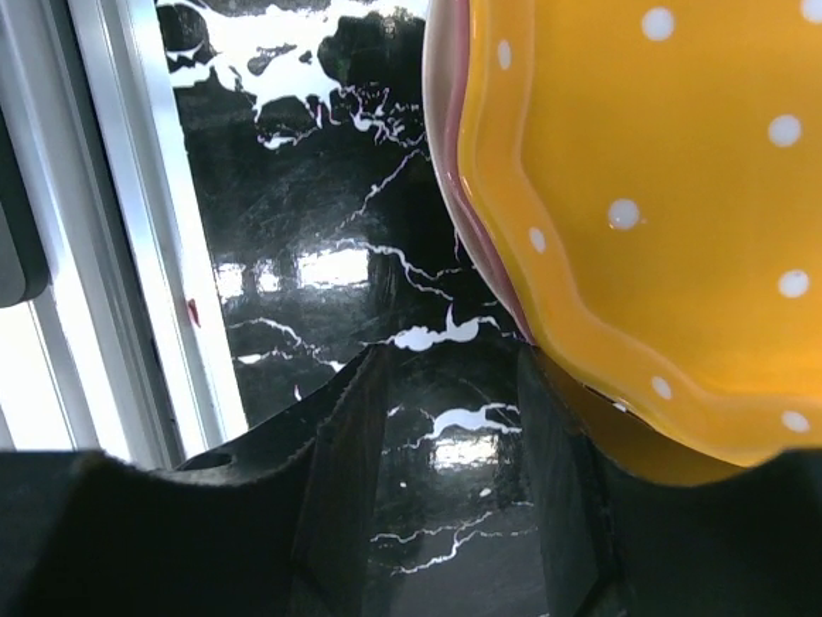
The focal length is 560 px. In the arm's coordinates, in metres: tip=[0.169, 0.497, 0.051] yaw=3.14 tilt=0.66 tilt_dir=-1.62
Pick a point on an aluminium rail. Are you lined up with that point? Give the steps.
Aluminium rail: pixel (106, 193)
Where the gripper would land if it went straight down: (449, 317)
Gap right in the picture: about -0.117 m
Gap up in the picture: about 0.043 m
Picture right, in the arm's axes = (cos(yaw), sin(yaw)) = (cos(3.14), sin(3.14)) = (-1.000, 0.002)
Picture up, in the arm's axes = (-sin(yaw), cos(yaw)) = (-0.002, -1.000)
Move = gap right * picture right + gap up * picture up = -0.117 * (-1.000, 0.002) + 0.043 * (-0.002, -1.000) = (0.117, -0.043) m
Target = tip + move = (0.169, 0.497) + (0.117, -0.043) = (0.286, 0.454) m
Distance to move = sqrt(0.117^2 + (-0.043)^2) = 0.125 m
Lined up (within 0.02 m)? 0.125 >= 0.02, so no
